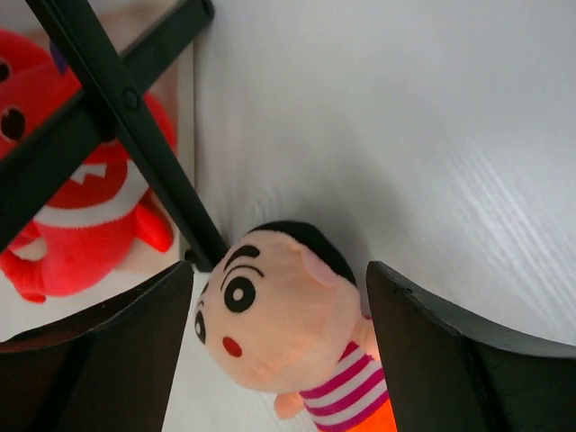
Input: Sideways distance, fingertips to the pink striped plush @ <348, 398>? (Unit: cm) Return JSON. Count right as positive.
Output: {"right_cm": 4.0}
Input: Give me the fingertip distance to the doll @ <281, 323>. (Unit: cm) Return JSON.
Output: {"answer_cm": 5.8}
